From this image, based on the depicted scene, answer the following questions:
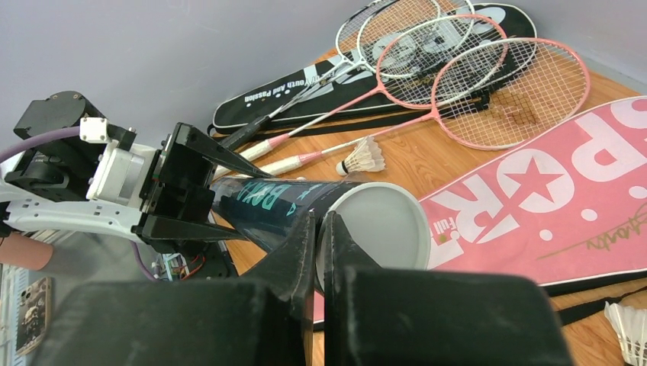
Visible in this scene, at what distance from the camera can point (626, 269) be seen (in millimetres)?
397

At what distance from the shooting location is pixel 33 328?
669 mm

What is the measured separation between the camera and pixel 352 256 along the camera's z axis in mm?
93

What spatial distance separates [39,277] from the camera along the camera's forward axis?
739 mm

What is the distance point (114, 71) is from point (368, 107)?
509 mm

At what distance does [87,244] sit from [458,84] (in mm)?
869

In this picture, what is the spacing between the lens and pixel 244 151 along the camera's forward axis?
723 mm

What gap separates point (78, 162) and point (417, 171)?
48.2 centimetres

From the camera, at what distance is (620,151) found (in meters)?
0.46

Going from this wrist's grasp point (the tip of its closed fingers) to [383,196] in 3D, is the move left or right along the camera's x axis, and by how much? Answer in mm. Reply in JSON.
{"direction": "right", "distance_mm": 39}

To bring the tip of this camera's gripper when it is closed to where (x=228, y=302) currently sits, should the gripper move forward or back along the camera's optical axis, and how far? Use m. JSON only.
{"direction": "back", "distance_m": 0.116}

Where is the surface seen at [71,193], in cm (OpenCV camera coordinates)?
(-27.4, 1.3, 35.6)

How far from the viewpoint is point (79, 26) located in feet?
1.86

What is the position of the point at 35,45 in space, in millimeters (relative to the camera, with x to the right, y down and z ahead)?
(-488, -233, 556)

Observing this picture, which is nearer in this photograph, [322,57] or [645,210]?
[645,210]

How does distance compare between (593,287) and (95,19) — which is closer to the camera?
(593,287)

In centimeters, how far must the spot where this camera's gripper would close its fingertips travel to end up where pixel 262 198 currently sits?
9.7

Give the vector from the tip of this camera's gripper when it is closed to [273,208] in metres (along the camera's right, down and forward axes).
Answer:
(-0.024, 0.000, 0.061)

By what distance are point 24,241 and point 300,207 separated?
2.773ft

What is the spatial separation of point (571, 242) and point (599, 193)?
86mm

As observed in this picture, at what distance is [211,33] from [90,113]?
1.511 ft

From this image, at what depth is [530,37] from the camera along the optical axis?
0.59 m

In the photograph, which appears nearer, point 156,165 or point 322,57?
point 156,165

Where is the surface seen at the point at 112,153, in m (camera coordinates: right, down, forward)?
(-0.162, -0.021, 0.254)

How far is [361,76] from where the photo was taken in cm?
69.8

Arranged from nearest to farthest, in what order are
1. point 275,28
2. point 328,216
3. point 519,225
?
point 328,216, point 519,225, point 275,28

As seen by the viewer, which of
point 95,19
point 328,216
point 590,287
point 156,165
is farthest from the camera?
point 95,19
